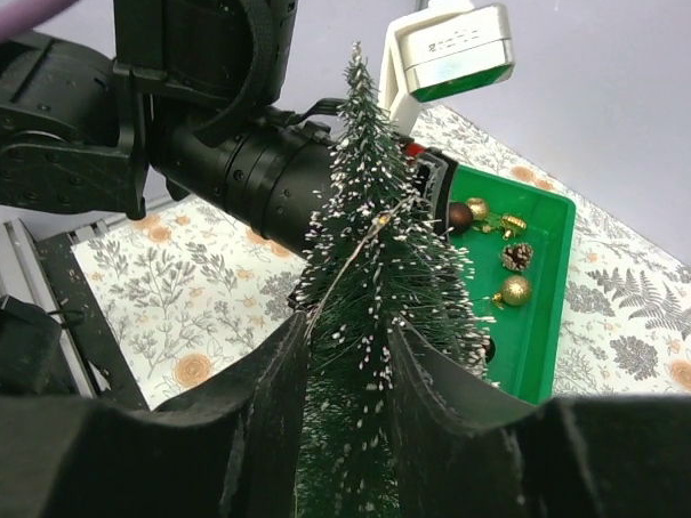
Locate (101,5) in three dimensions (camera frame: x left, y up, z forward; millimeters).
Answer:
(283, 294, 520)

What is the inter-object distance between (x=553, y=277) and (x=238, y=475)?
0.557 m

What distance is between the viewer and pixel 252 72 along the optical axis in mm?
186

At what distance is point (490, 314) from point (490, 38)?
435 millimetres

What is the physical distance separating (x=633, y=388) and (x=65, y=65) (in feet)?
1.977

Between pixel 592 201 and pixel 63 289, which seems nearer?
pixel 63 289

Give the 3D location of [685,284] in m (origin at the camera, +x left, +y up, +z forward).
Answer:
(-0.480, -0.036, 0.620)

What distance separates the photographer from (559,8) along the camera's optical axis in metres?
0.638

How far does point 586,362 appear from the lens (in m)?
0.528

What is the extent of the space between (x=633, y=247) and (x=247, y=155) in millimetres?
660

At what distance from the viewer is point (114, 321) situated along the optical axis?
20.65 inches

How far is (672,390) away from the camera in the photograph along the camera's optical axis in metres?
0.509

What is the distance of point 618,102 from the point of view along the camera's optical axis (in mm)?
627

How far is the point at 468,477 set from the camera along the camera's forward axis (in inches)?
2.09

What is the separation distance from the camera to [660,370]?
1.725 ft

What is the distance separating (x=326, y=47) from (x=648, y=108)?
0.489 metres

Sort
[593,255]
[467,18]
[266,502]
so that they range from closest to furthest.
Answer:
[266,502]
[467,18]
[593,255]

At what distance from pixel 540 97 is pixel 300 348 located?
736mm

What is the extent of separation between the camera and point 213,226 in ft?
2.088

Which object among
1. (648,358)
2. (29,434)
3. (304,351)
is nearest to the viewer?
(29,434)

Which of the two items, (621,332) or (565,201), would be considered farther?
(565,201)

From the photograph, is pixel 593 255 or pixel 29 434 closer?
pixel 29 434

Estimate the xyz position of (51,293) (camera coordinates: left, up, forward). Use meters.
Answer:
(0.364, -0.043, 0.550)
